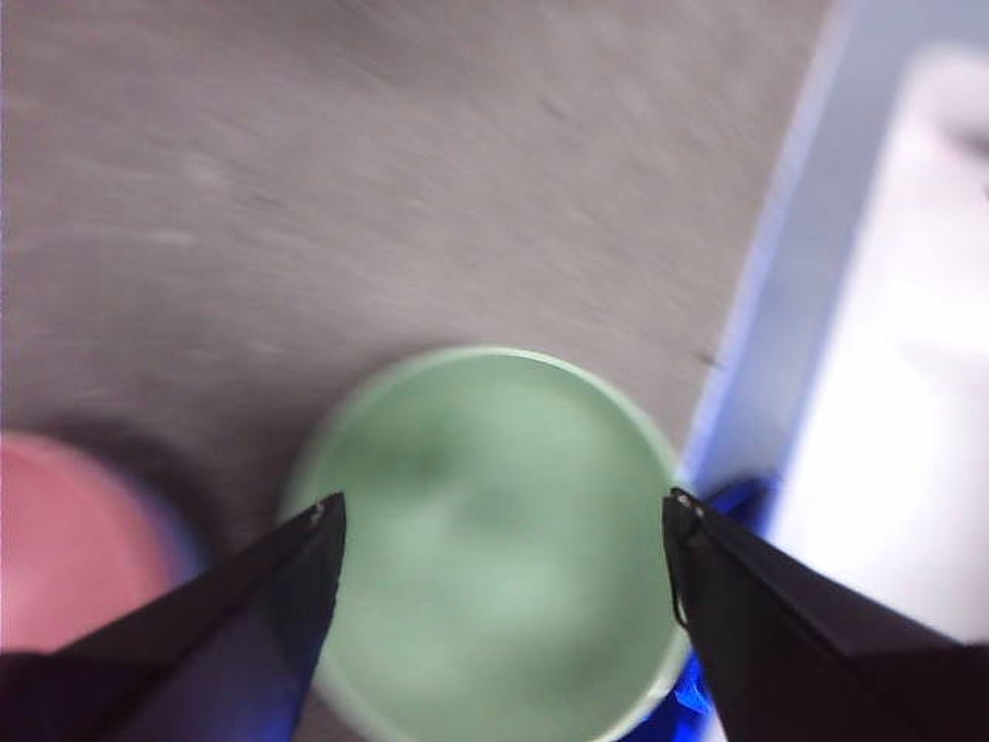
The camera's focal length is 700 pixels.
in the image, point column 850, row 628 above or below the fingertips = below
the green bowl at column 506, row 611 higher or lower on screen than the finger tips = lower
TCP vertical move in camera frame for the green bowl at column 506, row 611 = down
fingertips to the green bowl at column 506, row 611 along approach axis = 14.0 cm
